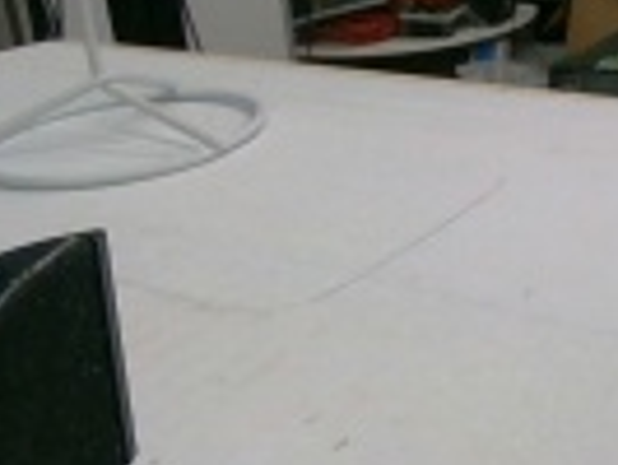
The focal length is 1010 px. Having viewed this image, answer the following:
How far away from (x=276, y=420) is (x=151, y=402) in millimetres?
37

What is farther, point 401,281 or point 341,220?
point 341,220

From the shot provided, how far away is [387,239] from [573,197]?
73mm

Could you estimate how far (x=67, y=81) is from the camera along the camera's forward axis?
64.8cm

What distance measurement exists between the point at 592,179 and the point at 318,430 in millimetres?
180

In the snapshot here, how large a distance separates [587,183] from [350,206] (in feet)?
0.297

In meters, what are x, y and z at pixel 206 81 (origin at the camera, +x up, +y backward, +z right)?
(0.086, -0.596, -0.055)

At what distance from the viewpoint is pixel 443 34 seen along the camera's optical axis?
10.274 feet

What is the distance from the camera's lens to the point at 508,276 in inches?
12.25

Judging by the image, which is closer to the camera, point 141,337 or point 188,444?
point 188,444

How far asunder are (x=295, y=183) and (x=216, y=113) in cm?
12.6

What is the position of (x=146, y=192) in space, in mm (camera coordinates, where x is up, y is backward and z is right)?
(16, -433, -64)

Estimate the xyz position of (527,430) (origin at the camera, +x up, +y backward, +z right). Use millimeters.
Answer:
(-47, -236, 52)

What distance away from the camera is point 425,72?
10.448 ft

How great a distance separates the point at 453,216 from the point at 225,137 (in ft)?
0.541

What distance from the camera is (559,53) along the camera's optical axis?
3.207 metres

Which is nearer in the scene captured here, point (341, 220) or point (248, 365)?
point (248, 365)

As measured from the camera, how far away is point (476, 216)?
0.360 m

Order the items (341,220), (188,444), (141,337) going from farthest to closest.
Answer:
(341,220), (141,337), (188,444)

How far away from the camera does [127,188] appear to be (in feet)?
1.446

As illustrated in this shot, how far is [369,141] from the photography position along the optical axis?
1.498 ft

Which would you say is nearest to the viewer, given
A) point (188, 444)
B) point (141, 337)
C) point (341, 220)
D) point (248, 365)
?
point (188, 444)

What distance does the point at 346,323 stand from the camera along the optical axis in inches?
11.80
